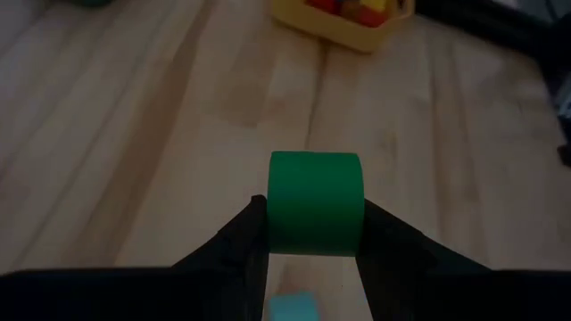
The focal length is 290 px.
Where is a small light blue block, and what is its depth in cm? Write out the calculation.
Location: (292, 308)
Endpoints: (269, 306), (316, 306)
Span in pixels = 316 - 269 = 47 px
Real span ~ 3.0 cm
Depth = focal length * real span / span in pixels = 290 * 3.0 / 47 = 18.5 cm
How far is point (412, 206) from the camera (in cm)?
26.0
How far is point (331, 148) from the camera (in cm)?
26.6
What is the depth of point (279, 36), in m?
0.315
